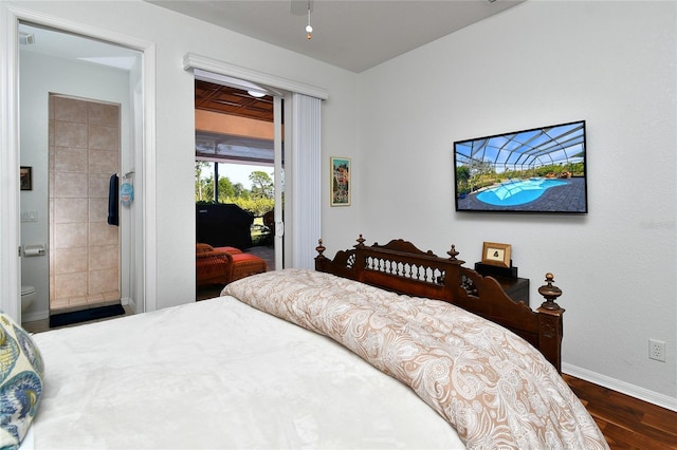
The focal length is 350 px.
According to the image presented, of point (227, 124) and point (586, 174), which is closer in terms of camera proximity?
point (586, 174)

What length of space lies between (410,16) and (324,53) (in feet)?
3.21

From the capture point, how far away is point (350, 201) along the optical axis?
3980mm

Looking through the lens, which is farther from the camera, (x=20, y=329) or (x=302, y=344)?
(x=302, y=344)

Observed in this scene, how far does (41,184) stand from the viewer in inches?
139

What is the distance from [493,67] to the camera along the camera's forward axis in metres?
2.86

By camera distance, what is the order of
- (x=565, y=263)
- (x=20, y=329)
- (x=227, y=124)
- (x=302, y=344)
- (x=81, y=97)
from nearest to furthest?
1. (x=20, y=329)
2. (x=302, y=344)
3. (x=565, y=263)
4. (x=81, y=97)
5. (x=227, y=124)

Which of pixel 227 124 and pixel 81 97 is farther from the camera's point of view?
pixel 227 124

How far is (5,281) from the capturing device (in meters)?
2.16

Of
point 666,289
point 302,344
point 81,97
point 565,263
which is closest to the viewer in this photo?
point 302,344

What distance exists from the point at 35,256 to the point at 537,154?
4.65 meters

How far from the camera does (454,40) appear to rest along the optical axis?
310 centimetres

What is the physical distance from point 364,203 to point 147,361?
9.87 feet

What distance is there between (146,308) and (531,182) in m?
3.01

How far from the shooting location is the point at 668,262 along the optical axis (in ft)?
6.86

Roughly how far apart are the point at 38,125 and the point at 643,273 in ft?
17.0

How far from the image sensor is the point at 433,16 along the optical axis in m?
2.81

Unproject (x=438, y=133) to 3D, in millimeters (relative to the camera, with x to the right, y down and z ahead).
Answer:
(920, -842, 3254)

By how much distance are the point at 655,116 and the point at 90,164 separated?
523 centimetres

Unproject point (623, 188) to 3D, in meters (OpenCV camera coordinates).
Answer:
(1.80, -0.23, 2.23)

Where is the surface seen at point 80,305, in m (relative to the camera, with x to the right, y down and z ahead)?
(-2.92, 0.92, 4.01)

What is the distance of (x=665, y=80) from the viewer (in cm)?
207

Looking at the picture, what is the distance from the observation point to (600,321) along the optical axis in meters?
2.38
